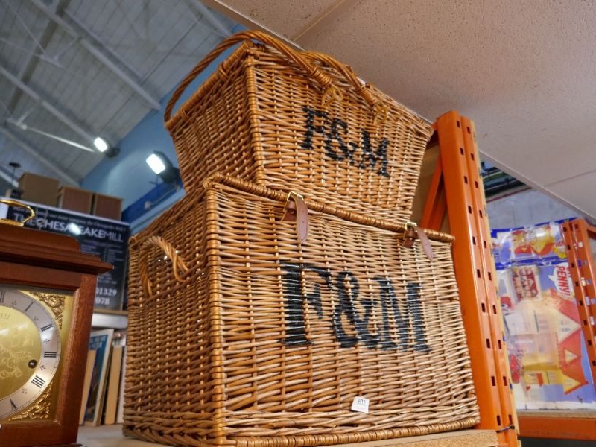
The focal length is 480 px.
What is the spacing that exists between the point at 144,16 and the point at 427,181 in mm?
4431

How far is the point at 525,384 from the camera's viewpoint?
7.29ft

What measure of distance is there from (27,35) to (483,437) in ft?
21.5

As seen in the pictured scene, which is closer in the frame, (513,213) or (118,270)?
(513,213)

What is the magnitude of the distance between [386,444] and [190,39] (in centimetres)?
468

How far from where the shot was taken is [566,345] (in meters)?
2.19

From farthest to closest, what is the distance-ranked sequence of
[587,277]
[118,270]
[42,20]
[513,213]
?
[42,20] > [118,270] > [513,213] > [587,277]

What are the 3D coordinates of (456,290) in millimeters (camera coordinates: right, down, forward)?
(334, 142, 1012)

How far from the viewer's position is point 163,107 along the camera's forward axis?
5566mm

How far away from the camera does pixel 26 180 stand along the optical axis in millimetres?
4805

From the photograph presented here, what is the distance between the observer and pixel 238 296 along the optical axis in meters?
0.70

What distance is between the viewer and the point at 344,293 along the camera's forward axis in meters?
0.82

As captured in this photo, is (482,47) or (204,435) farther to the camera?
(482,47)

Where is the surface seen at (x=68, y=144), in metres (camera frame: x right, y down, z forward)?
(-3.49, -1.21, 7.41)

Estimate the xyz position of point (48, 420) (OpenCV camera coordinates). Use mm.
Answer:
(-350, 277, 687)

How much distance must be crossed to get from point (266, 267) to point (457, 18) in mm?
644

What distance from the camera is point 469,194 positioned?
113 centimetres

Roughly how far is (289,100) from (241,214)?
0.26 m

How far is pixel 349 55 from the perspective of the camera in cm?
108

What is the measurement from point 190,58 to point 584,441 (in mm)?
4475

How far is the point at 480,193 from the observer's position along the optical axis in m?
1.16

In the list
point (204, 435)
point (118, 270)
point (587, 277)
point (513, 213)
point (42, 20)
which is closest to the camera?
point (204, 435)

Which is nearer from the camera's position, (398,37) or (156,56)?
(398,37)
